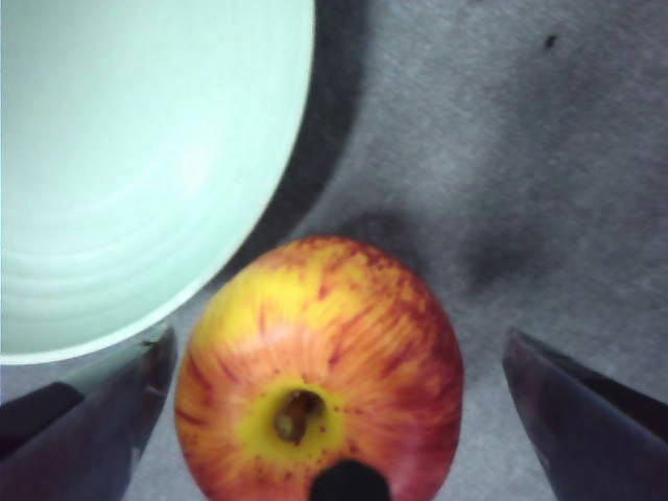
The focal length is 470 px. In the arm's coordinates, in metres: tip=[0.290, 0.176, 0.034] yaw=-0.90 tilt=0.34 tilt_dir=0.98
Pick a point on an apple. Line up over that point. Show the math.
Apple: pixel (318, 364)
Spot straight below the gripper: (341, 339)
Gap right in the image ≈ -0.001 m
Gap up in the image ≈ 0.005 m, after correcting for the viewing angle (in raw pixels, the point is below the landing spot)
Image right, in the arm's axes = (cos(yaw), sin(yaw)) = (cos(-0.90), sin(-0.90)) = (0.622, -0.783)
Image up, in the arm's axes = (-sin(yaw), cos(yaw)) = (0.783, 0.622)
Move = gap right × image right + gap up × image up = -0.001 × (0.622, -0.783) + 0.005 × (0.783, 0.622) = (0.003, 0.004) m
Goal = tip + move = (0.290, 0.176) + (0.003, 0.004) = (0.293, 0.180) m
Distance to move = √(0.003² + 0.004²) = 0.005 m
Lined up before the move (within 0.02 m)? 0.005 < 0.02, so yes
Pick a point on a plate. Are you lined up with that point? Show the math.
Plate: pixel (124, 158)
Spot straight below the gripper: (341, 339)
Gap right in the image ≈ -0.078 m
Gap up in the image ≈ 0.054 m
Image right, in the arm's axes = (cos(yaw), sin(yaw)) = (cos(-0.90), sin(-0.90)) = (0.622, -0.783)
Image up, in the arm's axes = (-sin(yaw), cos(yaw)) = (0.783, 0.622)
Move = gap right × image right + gap up × image up = -0.078 × (0.622, -0.783) + 0.054 × (0.783, 0.622) = (-0.006, 0.095) m
Goal = tip + move = (0.290, 0.176) + (-0.006, 0.095) = (0.284, 0.271) m
Distance to move = √((-0.006)² + 0.095²) = 0.095 m
Lined up (within 0.02 m)? 0.095 ≥ 0.02, so no
